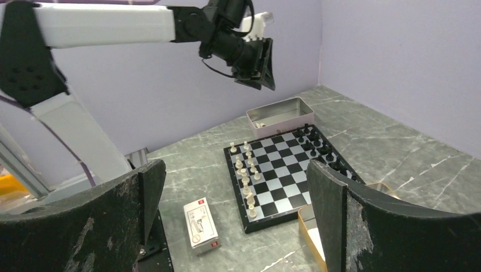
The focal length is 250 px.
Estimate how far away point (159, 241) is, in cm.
51.5
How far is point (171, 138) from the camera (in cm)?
82.7
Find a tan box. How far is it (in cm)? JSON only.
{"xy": [201, 226], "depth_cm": 49.6}
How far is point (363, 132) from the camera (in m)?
0.701
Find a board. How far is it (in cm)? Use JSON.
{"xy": [281, 156], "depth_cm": 65.1}
